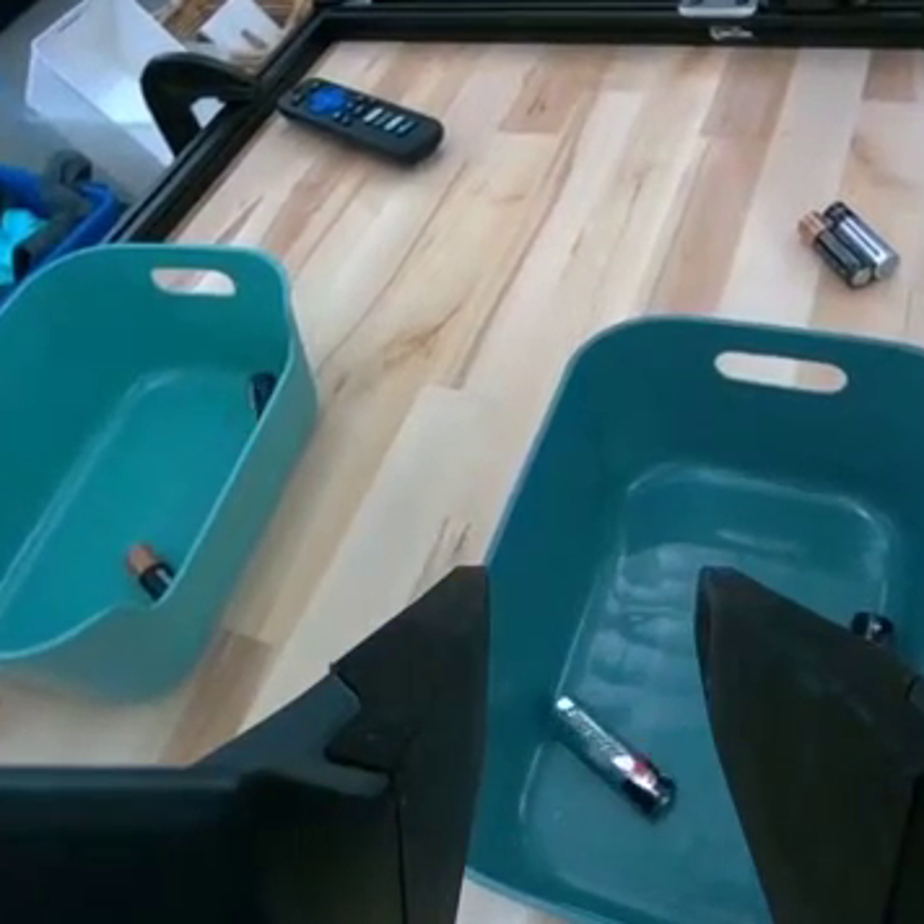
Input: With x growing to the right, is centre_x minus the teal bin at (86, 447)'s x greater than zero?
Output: yes
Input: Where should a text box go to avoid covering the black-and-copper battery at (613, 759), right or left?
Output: left
